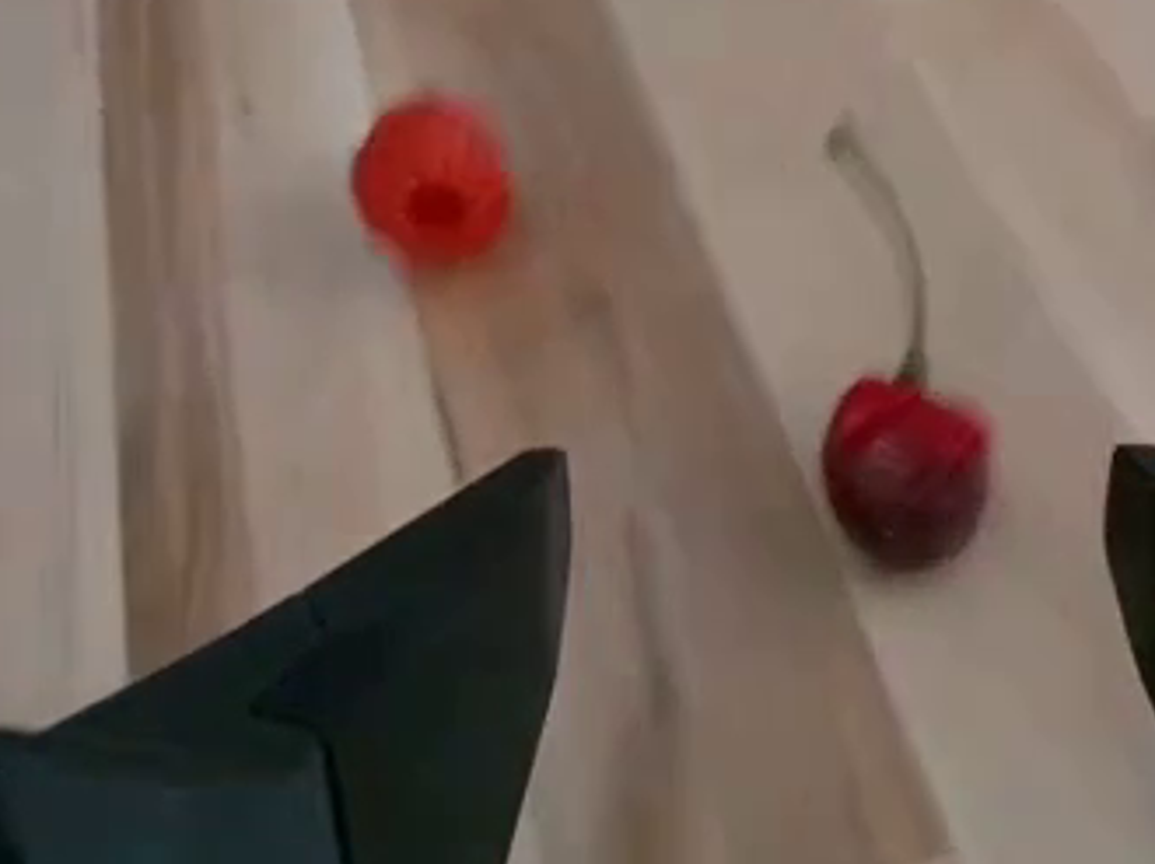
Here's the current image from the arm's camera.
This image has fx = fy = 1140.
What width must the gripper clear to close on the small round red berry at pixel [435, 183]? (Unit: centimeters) ~2.1 cm
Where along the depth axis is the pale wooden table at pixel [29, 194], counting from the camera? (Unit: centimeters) ~18.3 cm
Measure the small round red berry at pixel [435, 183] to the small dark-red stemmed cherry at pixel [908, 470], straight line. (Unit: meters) ~0.076 m
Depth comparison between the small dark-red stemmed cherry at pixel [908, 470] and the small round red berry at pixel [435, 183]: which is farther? The small round red berry
